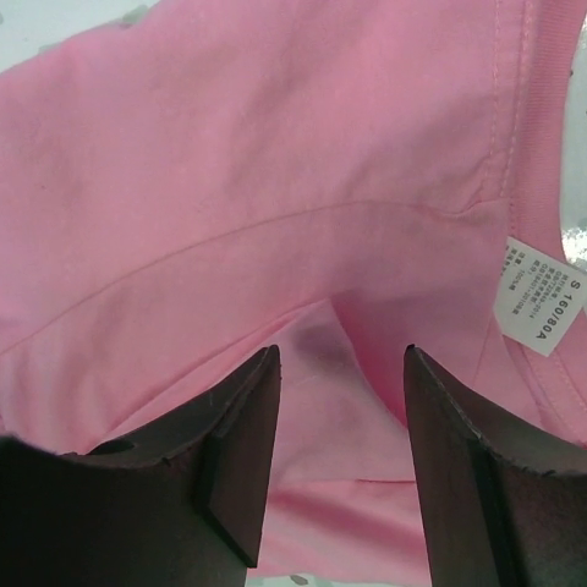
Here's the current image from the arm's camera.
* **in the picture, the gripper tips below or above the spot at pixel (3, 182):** below
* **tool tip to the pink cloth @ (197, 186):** 77 mm
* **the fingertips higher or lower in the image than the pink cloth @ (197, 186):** lower
